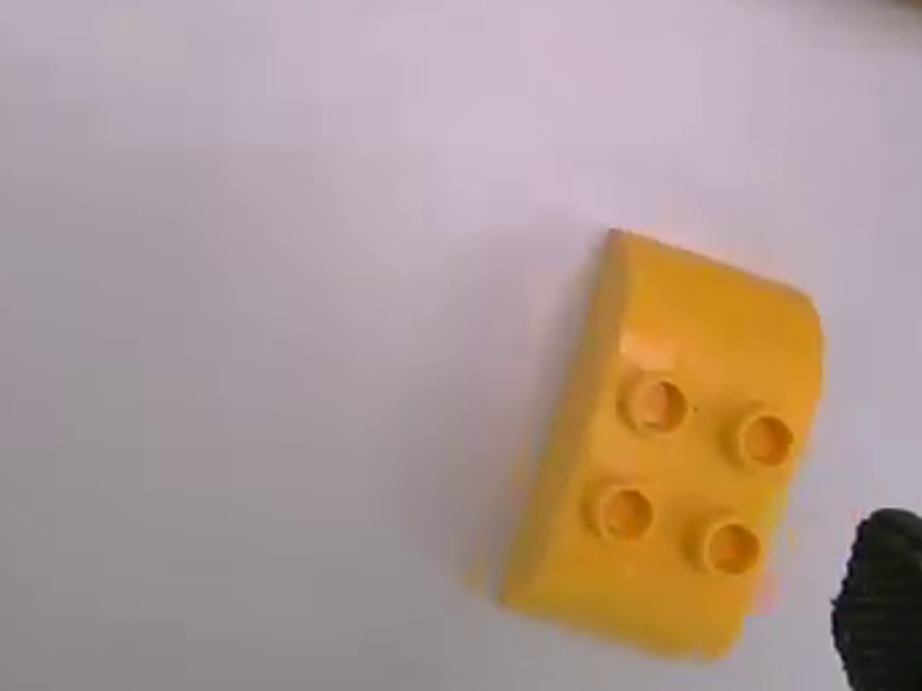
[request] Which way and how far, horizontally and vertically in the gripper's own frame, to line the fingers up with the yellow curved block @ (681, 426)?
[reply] 4.8cm right, 2.2cm down
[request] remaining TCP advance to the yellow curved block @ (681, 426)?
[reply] around 4.9cm
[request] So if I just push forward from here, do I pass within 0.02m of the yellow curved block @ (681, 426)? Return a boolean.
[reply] false
